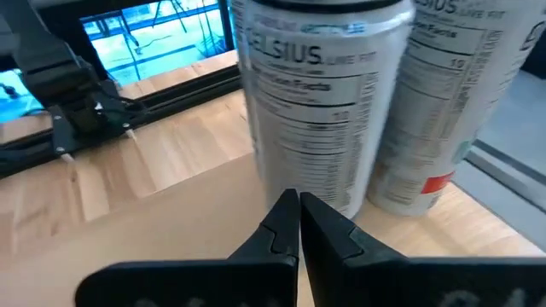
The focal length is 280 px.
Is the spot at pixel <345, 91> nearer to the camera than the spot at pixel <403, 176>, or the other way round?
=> The spot at pixel <345, 91> is the nearer one.
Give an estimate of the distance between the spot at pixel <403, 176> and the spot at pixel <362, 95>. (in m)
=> 0.091m
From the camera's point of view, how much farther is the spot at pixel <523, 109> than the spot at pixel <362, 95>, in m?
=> About 1.756m.
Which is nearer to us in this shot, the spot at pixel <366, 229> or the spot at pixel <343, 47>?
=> Pretty sure it's the spot at pixel <343, 47>.
